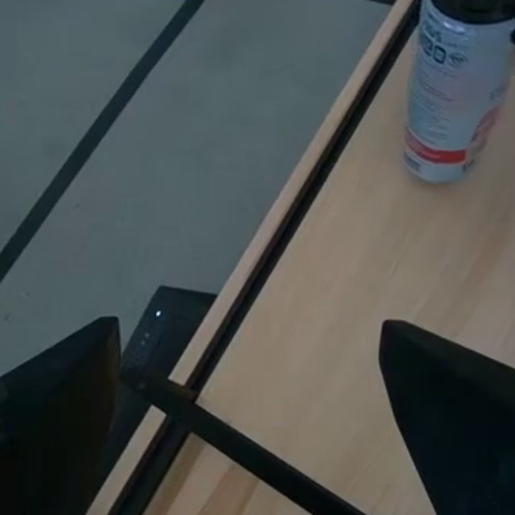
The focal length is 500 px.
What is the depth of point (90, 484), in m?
0.08
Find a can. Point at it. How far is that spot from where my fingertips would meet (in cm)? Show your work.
Where the fingertips would meet: pixel (264, 347), depth ≈ 11.0 cm
Can: pixel (467, 51), depth ≈ 26.1 cm
Forward = object depth - fingertip depth = 26.1 - 11.0 = 15.1 cm
Right of the fingertips ≈ 12.1 cm
Down from the fingertips ≈ -12.9 cm
Distance = sqrt(forward^2 + right^2 + down^2) = sqrt(15.1^2 + 12.1^2 + (-12.9)^2) = 23.3 cm
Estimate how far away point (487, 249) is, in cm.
36.3
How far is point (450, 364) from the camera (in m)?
0.08
